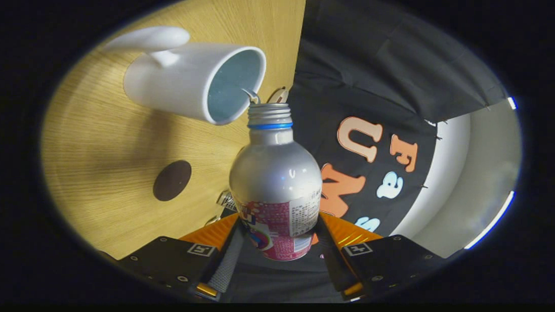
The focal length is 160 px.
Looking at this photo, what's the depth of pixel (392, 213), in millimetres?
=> approximately 807mm
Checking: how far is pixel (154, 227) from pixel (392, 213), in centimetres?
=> approximately 119.9cm
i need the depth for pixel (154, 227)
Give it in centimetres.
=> approximately 23.2cm
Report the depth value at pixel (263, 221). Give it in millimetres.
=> approximately 106mm
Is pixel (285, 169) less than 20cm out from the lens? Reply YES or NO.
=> YES
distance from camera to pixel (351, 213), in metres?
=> approximately 0.845m
